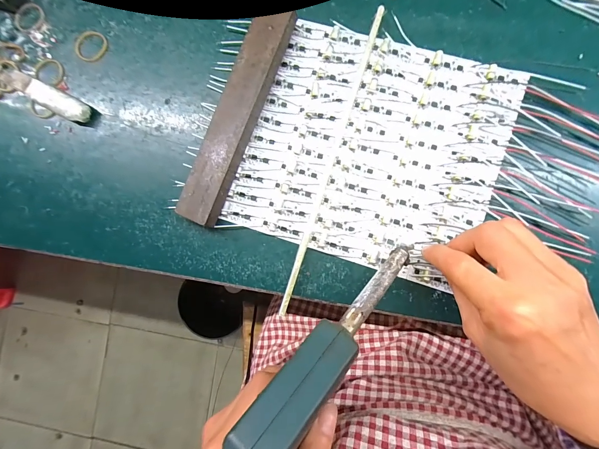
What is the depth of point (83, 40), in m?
0.27
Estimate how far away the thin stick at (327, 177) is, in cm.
25.1
